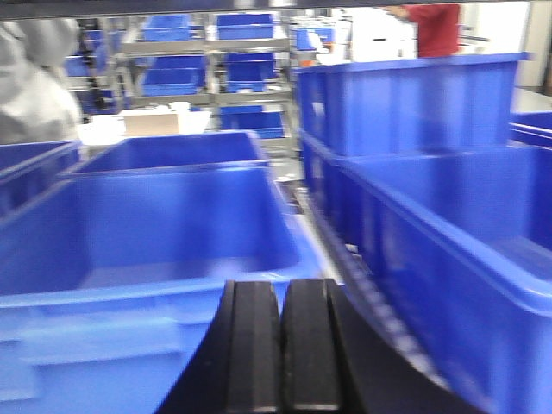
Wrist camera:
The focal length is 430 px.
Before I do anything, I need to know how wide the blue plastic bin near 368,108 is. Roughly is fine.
roughly 15cm
